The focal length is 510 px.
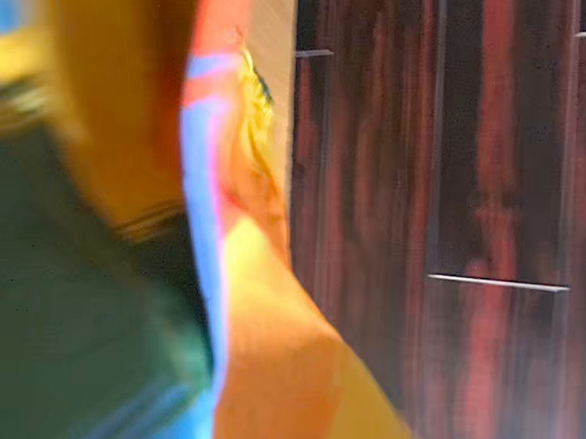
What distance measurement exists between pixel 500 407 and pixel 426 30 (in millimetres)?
374

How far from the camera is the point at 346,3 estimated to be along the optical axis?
586 mm

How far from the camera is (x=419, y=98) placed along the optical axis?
1.943ft

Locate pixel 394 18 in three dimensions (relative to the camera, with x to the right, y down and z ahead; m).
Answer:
(0.101, -0.203, 0.584)

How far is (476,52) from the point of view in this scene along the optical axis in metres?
0.583

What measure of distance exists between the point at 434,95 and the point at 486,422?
0.324 m

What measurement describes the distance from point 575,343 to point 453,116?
0.239m

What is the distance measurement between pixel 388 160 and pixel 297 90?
4.82 inches

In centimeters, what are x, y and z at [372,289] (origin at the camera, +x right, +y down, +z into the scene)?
(7.9, 7.1, 61.6)

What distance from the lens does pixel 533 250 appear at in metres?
0.600

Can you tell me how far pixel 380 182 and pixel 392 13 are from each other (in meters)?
0.171

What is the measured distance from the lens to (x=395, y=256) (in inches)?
24.05

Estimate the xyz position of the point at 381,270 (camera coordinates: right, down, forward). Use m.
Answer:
(0.088, 0.051, 0.613)

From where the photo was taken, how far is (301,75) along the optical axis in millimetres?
599

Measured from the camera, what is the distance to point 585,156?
58.8 cm

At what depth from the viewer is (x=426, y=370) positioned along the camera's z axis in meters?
0.619

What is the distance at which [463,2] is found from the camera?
1.894 feet

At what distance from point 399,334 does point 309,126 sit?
0.235 meters
